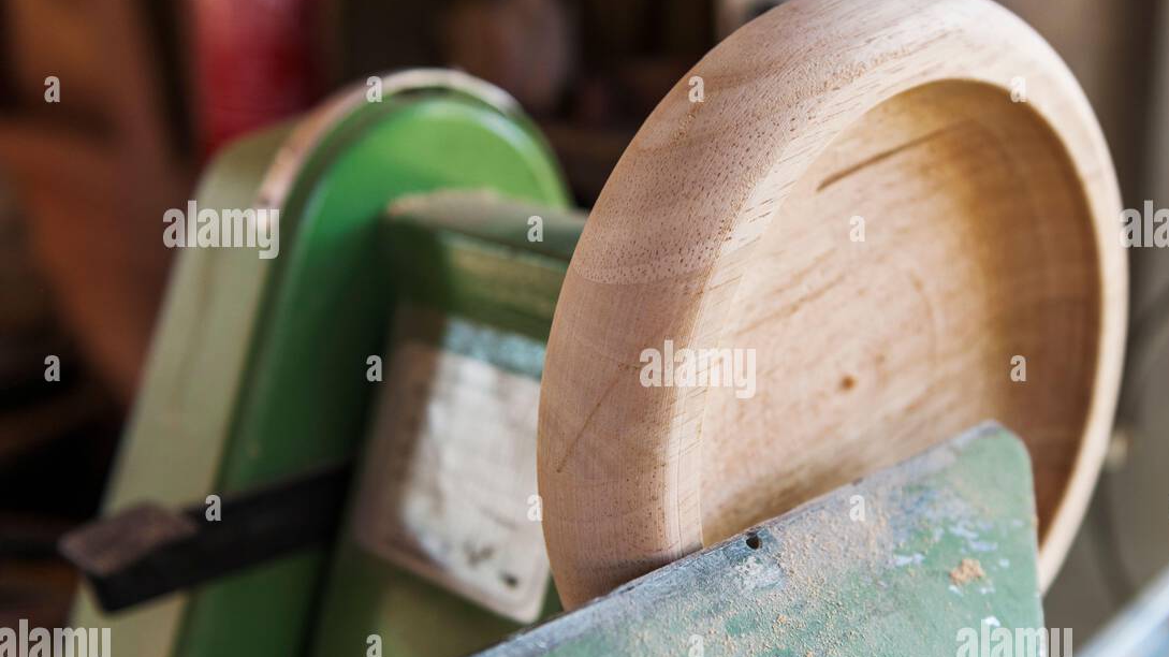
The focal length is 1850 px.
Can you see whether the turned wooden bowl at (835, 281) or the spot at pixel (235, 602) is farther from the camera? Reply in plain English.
The spot at pixel (235, 602) sits farther back.
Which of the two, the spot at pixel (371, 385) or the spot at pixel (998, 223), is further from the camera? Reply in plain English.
That's the spot at pixel (371, 385).
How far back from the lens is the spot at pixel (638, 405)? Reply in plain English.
57.5 centimetres or so.
